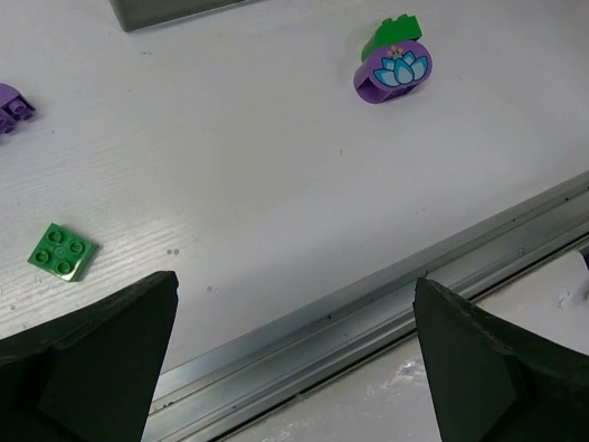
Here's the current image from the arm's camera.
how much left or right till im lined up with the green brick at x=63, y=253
16.9 centimeters left
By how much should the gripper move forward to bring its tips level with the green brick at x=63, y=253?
10.1 centimeters
